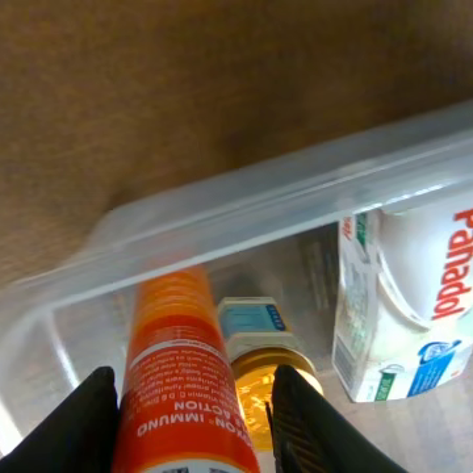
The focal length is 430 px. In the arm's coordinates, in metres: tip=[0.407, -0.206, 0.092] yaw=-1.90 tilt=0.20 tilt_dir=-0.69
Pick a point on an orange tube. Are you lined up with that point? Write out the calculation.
Orange tube: pixel (184, 427)
Going straight down, the gripper lands at: (181, 252)
Gap right in the picture ≈ -0.003 m
Gap up in the picture ≈ 0.009 m (as if seen from straight overhead; perspective puts the point's pixel below the landing spot)
Picture right, in the arm's axes = (cos(yaw), sin(yaw)) = (cos(-1.90), sin(-1.90)) = (-0.323, -0.946)
Picture up, in the arm's axes = (-sin(yaw), cos(yaw)) = (0.946, -0.323)
Move = gap right * picture right + gap up * picture up = -0.003 * (-0.323, -0.946) + 0.009 * (0.946, -0.323) = (0.009, 0.000) m
New position = tip + move = (0.407, -0.206) + (0.009, 0.000) = (0.416, -0.206) m
Length of the move = sqrt(0.009^2 + 0.000^2) = 0.009 m
Lined up (within 0.02 m)? 0.009 < 0.02, so yes
